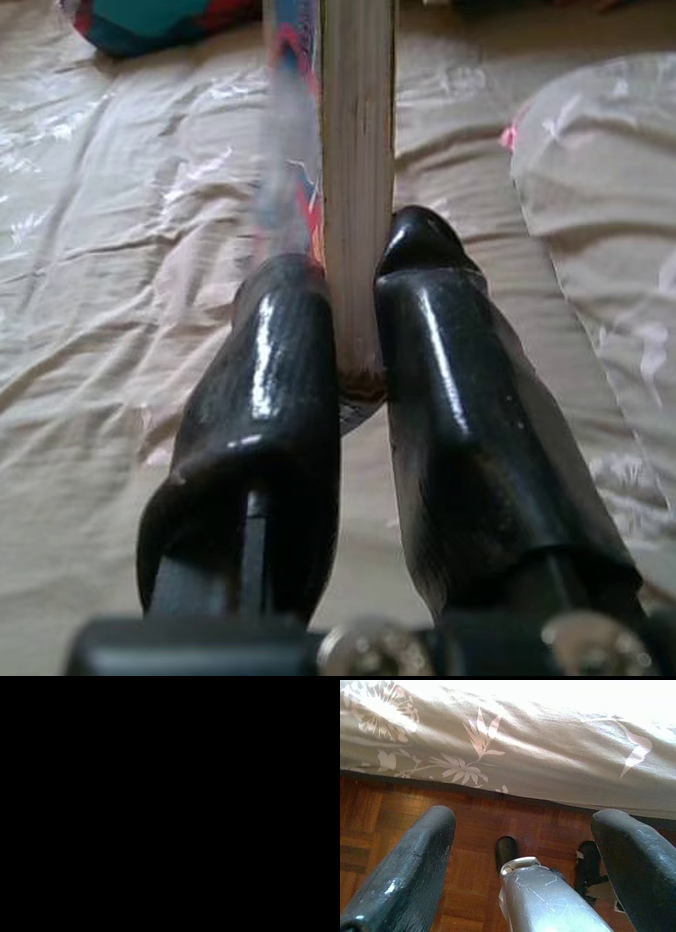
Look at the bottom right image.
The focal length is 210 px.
<question>Depth to the wooden floor seen at 387,817, please. Answer in a sentence.</question>
<answer>The wooden floor seen at 387,817 sits about 65.2 cm away.</answer>
<question>Find the depth of pixel 540,793. Tell me briefly.</question>
<answer>About 35.9 cm.</answer>
<question>Figure out the depth difference between pixel 654,732 and the closer pixel 632,895
Tell me briefly.</question>
<answer>Close to 17.4 cm.</answer>
<question>what is distance of pixel 580,719 to the camera
Tell me briefly.</question>
<answer>Depth: 24.9 cm.</answer>
